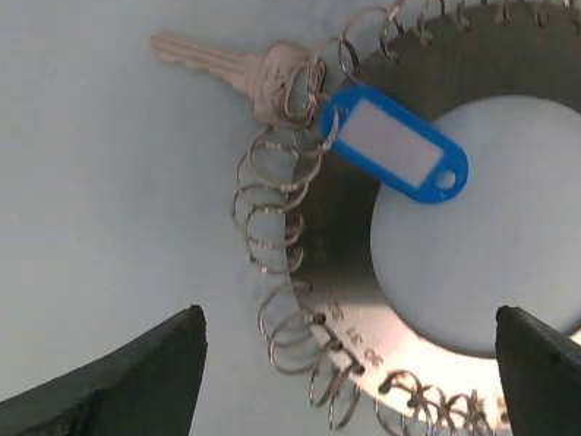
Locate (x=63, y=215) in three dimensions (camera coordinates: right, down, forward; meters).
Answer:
(-0.070, 0.000, 0.187)

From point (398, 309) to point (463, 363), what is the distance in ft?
0.095

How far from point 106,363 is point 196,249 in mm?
78

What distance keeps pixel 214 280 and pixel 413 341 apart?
0.223ft

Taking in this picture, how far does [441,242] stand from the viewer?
17.9 cm

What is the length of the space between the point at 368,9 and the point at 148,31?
64 mm

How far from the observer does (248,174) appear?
180 mm

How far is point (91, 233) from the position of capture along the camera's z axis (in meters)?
0.187

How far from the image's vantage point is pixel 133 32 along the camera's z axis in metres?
0.175

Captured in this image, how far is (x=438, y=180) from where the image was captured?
0.563 feet

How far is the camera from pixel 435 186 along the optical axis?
0.171 m

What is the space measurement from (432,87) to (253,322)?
0.306ft

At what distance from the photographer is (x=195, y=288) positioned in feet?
0.616

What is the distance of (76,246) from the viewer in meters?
0.188

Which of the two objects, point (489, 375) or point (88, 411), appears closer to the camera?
point (88, 411)

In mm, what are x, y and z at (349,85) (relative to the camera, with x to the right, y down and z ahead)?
(17, -38, 168)

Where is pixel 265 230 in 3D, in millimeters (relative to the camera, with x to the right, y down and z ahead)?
(-7, 4, 183)

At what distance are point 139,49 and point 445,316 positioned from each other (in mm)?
125

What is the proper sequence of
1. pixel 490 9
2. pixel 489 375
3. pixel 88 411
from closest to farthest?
pixel 88 411
pixel 490 9
pixel 489 375

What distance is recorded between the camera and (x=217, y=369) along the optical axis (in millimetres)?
192

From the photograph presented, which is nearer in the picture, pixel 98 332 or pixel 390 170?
pixel 390 170

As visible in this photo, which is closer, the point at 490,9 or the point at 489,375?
the point at 490,9

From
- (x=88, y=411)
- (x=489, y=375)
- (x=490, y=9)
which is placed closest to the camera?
(x=88, y=411)
